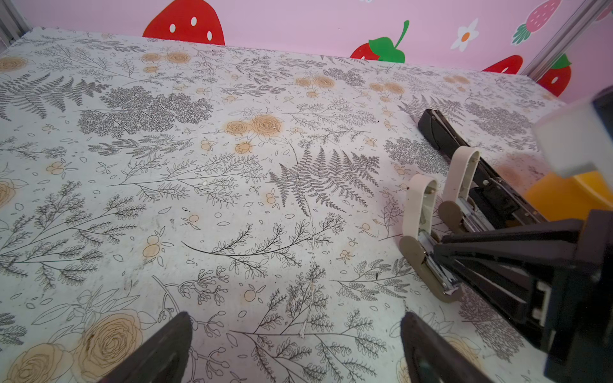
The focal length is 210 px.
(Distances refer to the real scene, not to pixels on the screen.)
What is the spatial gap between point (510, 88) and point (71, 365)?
84.2cm

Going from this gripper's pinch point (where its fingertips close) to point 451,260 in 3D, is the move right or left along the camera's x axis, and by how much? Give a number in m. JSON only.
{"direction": "right", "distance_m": 0.129}

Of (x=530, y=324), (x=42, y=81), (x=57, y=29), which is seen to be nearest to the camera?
(x=530, y=324)

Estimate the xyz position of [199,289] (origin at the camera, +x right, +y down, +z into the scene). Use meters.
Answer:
(-0.080, 0.068, 0.175)

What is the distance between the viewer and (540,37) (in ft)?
1.822

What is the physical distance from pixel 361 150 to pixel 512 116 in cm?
37.8

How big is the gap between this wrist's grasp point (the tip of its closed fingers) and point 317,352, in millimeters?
91

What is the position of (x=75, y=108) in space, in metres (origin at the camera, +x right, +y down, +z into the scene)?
(-0.281, -0.110, 0.271)

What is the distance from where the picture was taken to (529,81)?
0.564 meters

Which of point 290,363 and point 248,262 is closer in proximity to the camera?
point 290,363

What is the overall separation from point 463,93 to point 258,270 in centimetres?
55.1

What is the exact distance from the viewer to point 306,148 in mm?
290

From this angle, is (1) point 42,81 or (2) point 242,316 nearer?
(2) point 242,316

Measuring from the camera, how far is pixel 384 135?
1.093 feet

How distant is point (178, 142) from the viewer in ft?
0.863

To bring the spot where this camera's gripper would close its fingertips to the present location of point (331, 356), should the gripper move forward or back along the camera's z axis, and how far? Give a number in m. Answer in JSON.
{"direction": "forward", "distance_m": 0.069}

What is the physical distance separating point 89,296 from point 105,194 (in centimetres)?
9.4

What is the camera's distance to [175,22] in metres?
0.419

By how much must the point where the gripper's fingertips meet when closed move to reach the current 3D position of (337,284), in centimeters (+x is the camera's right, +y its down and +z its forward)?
(3.7, 2.0, 10.0)

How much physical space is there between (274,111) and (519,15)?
65.4cm

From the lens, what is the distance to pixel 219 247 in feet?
0.646

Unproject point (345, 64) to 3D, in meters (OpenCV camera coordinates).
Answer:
(0.102, -0.273, 0.459)

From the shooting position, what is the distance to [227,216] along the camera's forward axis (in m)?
0.216

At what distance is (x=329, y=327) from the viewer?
174mm

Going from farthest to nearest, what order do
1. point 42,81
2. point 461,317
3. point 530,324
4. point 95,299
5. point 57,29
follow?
point 57,29 > point 42,81 > point 461,317 > point 95,299 > point 530,324

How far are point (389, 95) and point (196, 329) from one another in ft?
1.480
